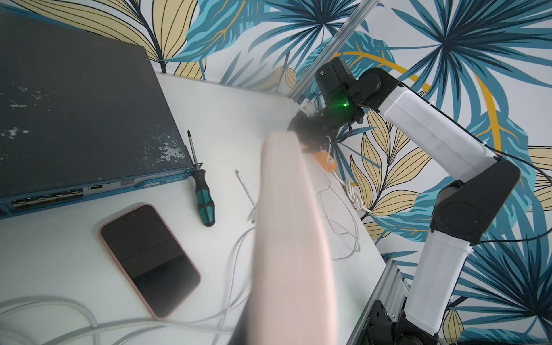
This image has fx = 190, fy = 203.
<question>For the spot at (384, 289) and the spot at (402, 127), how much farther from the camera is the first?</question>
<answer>The spot at (384, 289) sits 9.6 in further back.</answer>
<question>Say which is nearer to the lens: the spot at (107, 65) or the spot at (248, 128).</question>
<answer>the spot at (107, 65)</answer>
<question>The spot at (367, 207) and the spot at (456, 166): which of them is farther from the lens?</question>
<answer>It would be the spot at (367, 207).</answer>
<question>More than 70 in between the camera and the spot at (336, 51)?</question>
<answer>nope</answer>
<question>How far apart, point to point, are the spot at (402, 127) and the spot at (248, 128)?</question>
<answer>roughly 15.2 in</answer>
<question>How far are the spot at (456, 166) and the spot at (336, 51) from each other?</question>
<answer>About 23.5 in.</answer>
